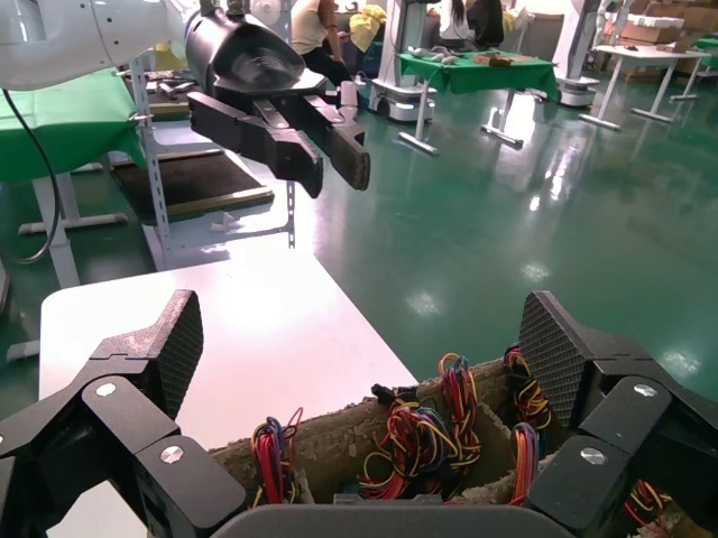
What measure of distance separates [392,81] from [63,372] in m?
3.861

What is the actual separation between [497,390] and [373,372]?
36.4 cm

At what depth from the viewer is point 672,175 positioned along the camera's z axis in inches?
140.05

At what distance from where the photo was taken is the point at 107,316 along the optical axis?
0.900 metres

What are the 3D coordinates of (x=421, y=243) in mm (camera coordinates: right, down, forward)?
(320, -132, 2589)

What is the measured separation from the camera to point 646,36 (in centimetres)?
503.6

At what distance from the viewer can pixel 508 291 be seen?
7.403ft

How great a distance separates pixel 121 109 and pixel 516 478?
1.565 metres

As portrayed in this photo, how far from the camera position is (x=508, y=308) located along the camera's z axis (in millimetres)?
2159

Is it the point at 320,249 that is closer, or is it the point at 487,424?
the point at 487,424

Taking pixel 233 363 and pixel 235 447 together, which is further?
pixel 233 363

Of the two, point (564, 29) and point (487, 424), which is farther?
point (564, 29)

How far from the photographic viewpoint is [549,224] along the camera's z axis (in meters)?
2.844

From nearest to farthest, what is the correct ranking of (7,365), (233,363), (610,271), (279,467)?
1. (279,467)
2. (233,363)
3. (7,365)
4. (610,271)

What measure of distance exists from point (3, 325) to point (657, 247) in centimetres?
312.4

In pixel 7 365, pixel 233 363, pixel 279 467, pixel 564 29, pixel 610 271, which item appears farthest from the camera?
pixel 564 29

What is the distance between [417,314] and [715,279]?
1516 mm

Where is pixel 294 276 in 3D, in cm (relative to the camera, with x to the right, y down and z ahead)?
(-14.0, 1.6, 104.8)

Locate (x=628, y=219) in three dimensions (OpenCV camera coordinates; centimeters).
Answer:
(156.7, -29.1, 294.3)

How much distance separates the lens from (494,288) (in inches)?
89.52

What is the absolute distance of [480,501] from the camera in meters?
0.386

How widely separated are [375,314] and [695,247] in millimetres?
1859

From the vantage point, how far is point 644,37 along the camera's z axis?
5034 millimetres
